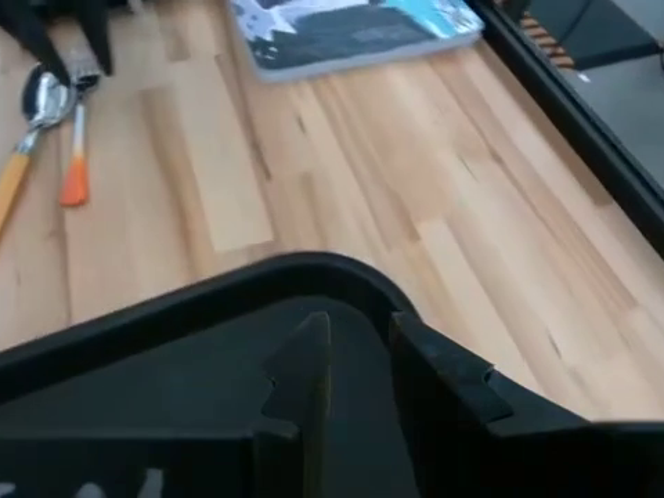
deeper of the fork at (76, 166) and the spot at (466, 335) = fork at (76, 166)
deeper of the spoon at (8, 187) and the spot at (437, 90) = spot at (437, 90)
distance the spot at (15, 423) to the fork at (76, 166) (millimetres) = 181
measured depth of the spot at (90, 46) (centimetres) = 29.2
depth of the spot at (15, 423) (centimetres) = 23.5
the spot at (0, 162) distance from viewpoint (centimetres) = 32.8
